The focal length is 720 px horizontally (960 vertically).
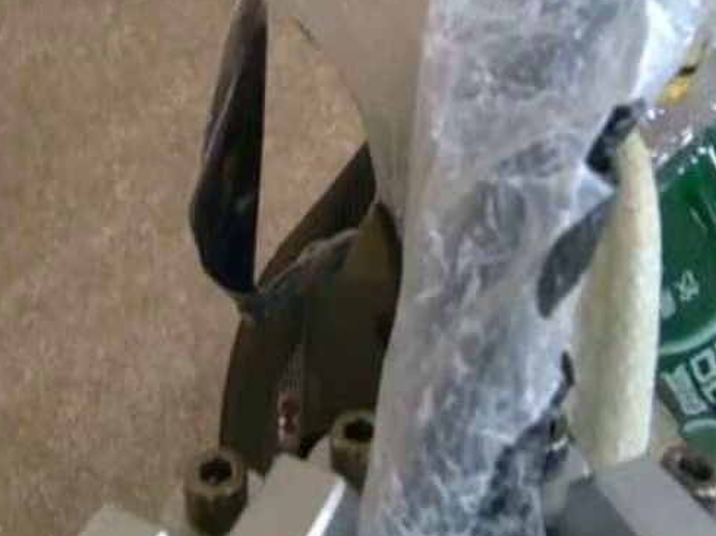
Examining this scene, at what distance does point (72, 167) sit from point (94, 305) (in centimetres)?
6.9

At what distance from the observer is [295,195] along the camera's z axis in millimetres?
469

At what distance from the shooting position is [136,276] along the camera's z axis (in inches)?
16.03

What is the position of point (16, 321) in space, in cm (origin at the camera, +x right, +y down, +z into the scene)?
(-18.3, 2.1, 37.6)

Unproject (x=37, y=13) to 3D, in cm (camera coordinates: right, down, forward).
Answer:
(-20.6, -12.2, 45.0)

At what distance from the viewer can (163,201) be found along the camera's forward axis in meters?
0.43

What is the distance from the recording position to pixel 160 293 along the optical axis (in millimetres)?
408

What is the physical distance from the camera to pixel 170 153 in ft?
1.46

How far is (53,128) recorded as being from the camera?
42.4 centimetres

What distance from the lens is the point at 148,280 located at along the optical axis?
408 mm

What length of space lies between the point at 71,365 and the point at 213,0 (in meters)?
0.23

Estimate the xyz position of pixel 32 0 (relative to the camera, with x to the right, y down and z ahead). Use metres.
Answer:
(-0.210, -0.130, 0.452)

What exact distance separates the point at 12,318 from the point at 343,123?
0.24 metres

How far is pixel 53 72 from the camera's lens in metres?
0.44

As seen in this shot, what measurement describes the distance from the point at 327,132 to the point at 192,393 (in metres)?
0.17

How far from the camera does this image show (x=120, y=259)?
0.41 meters

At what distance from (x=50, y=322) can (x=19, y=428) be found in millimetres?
46
